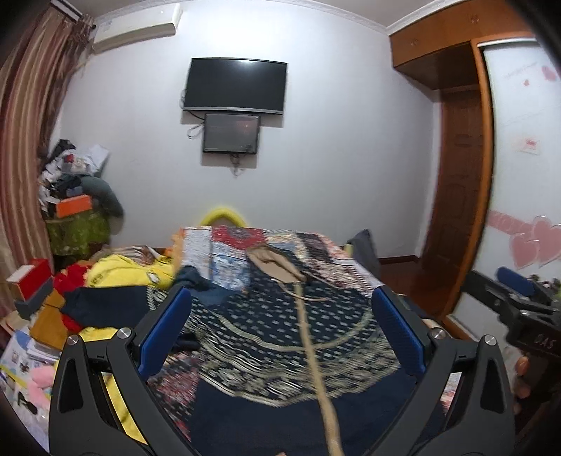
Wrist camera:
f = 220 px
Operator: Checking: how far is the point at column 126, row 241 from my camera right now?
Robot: 145.9 centimetres.
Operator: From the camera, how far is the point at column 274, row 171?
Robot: 157.0 centimetres.
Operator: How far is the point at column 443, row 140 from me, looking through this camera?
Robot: 167.6 centimetres.
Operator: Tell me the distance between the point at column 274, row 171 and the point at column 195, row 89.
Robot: 85.8 centimetres.
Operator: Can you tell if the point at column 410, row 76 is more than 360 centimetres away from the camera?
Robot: Nope.
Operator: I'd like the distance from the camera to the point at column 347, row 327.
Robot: 46.5 centimetres.
